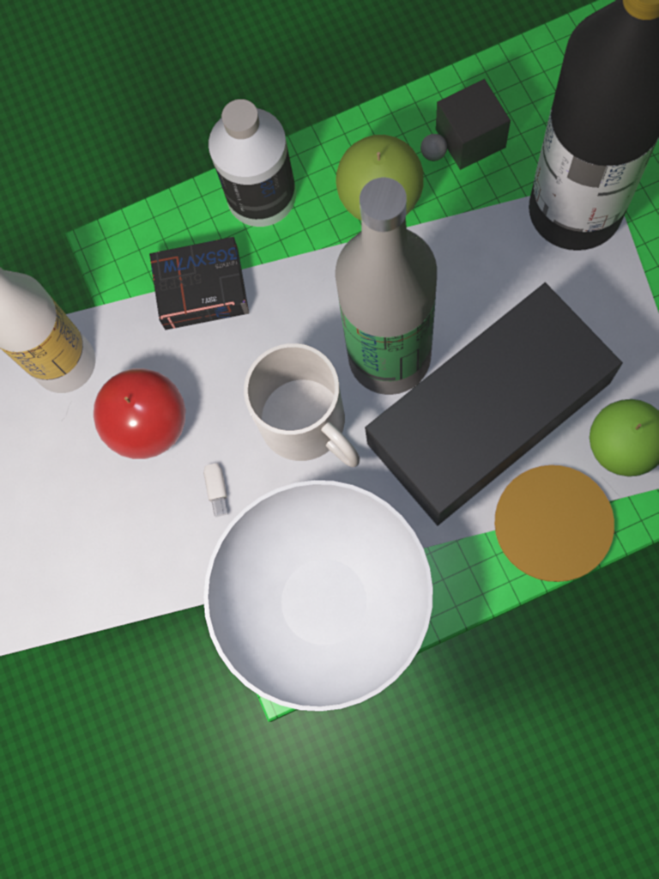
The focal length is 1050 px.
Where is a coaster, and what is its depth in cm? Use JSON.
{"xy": [553, 523], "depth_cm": 90.6}
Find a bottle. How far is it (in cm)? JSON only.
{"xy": [387, 294], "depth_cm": 74.9}
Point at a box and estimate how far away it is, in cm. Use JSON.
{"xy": [492, 403], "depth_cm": 88.0}
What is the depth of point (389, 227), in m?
0.675
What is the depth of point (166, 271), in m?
0.966
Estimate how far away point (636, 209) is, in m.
0.979
